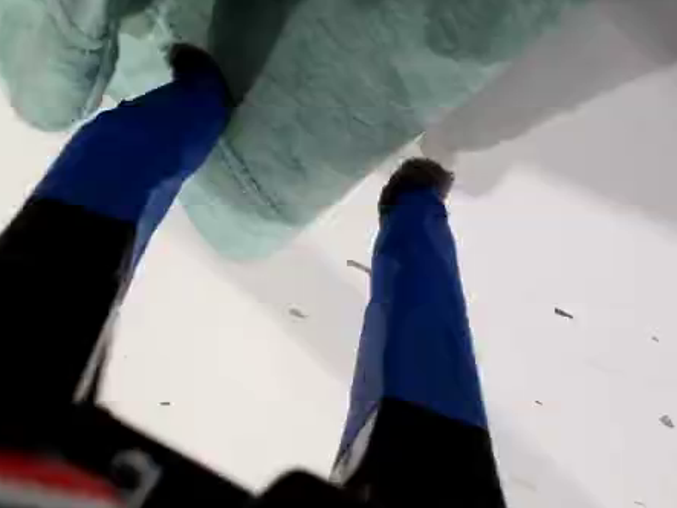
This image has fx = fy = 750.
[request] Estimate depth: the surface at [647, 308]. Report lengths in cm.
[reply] 15
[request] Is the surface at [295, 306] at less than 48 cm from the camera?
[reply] yes
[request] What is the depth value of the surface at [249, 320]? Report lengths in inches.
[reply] 8
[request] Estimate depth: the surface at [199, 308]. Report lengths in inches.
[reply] 8
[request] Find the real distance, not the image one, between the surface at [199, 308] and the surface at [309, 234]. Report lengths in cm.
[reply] 5
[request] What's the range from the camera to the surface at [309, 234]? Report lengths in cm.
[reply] 17
